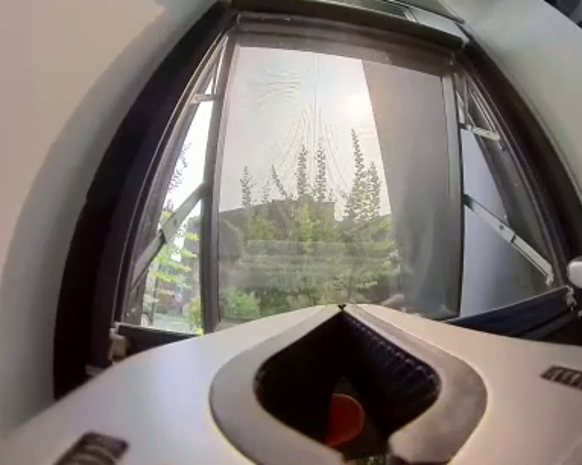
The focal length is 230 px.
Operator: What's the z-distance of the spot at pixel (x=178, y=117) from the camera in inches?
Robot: approximately 13.0 inches
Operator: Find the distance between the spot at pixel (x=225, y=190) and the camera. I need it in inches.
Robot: approximately 21.7 inches
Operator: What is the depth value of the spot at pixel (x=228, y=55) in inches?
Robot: approximately 19.5 inches
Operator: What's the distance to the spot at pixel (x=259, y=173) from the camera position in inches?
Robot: approximately 21.8 inches
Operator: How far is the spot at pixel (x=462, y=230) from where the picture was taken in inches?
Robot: approximately 20.7 inches
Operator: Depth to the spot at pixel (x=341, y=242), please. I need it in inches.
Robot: approximately 22.5 inches
